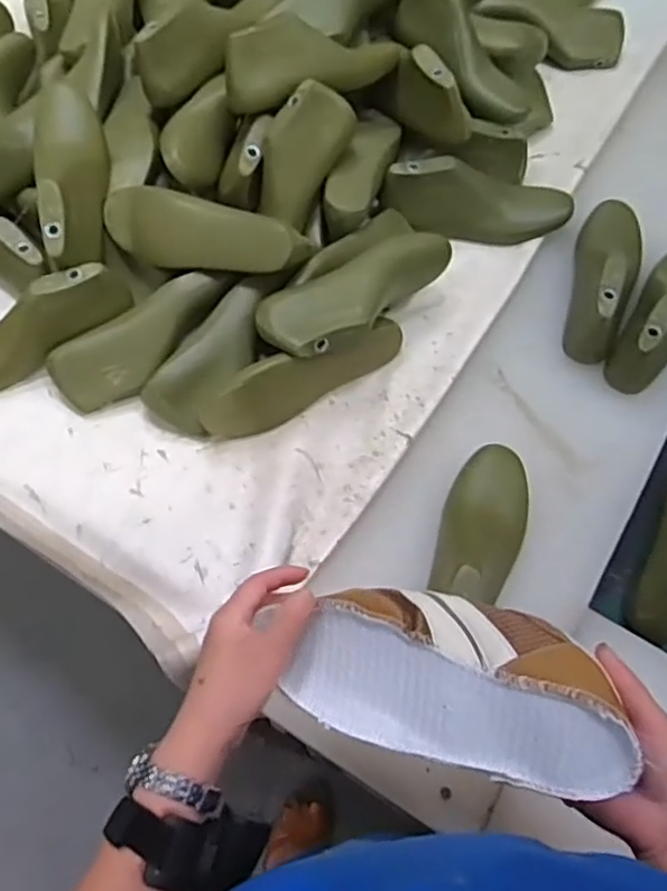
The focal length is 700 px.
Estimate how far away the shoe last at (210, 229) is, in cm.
76.3
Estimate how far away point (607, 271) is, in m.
0.79
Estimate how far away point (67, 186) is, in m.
0.74
